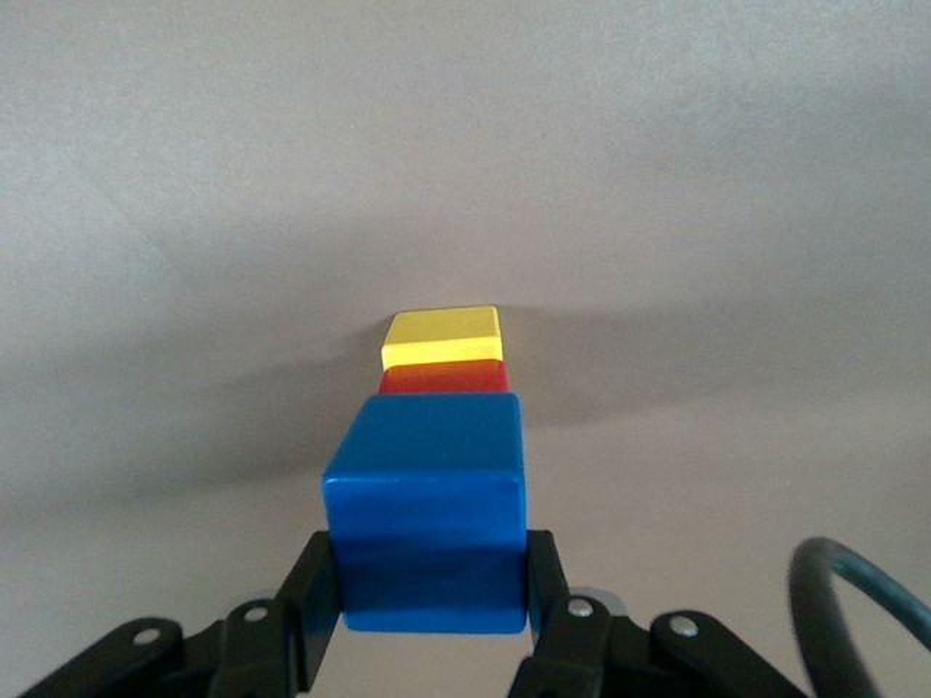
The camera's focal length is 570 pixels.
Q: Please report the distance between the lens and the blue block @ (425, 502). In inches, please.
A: 5.3
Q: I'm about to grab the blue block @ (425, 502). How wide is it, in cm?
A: 4.8
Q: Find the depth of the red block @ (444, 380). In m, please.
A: 0.216
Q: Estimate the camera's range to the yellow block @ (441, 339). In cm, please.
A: 23.3
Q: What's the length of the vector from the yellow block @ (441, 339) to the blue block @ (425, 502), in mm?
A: 106
